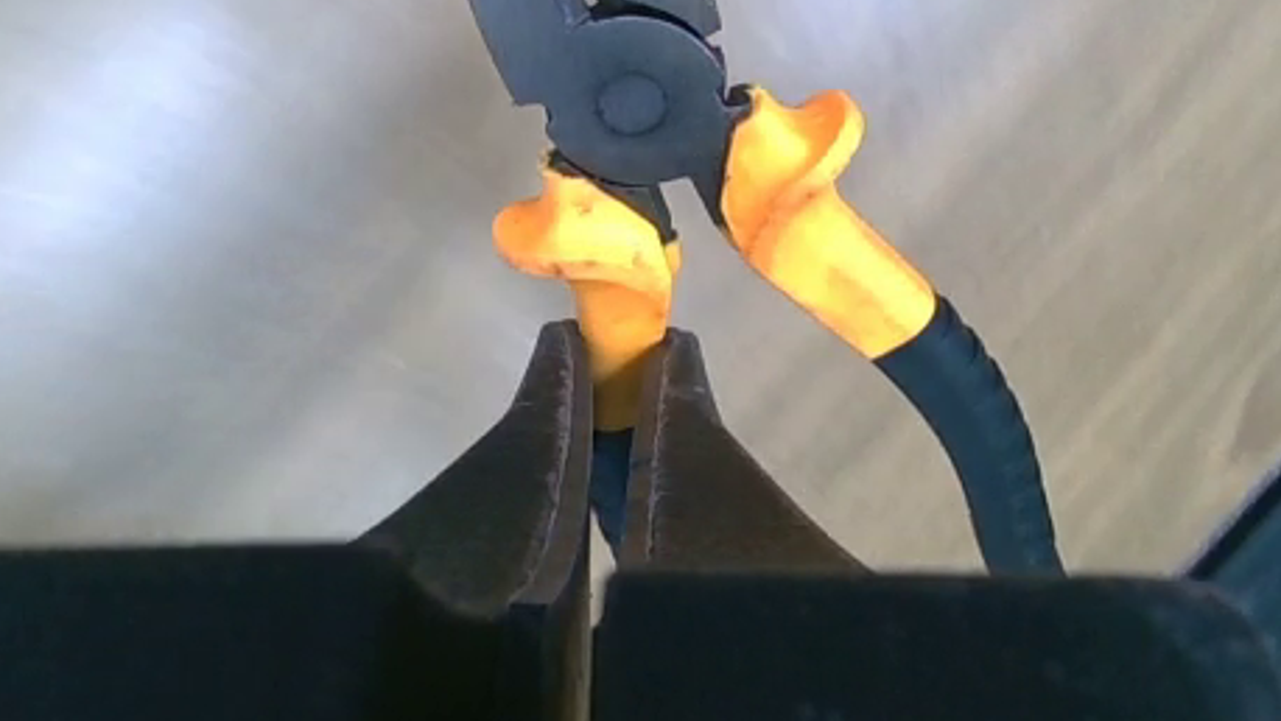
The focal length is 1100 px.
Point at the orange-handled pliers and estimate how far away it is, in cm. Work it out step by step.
Location: (625, 74)
Opposite edges: (537, 273), (852, 103)
Span in the image = √((852 − 537)² + (273 − 103)²) = 358 px
True span ≈ 4.3 cm
Depth = focal length × true span / span in the image = 1100 × 4.3 / 358 = 13.2 cm
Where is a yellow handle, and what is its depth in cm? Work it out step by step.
Location: (804, 241)
Opposite edges: (762, 91), (868, 356)
Span in the image = √((868 − 762)² + (356 − 91)²) = 285 px
True span ≈ 3.7 cm
Depth = focal length × true span / span in the image = 1100 × 3.7 / 285 = 14.3 cm
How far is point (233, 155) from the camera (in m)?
0.232
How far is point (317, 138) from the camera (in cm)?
23.5
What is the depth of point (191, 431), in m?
0.243
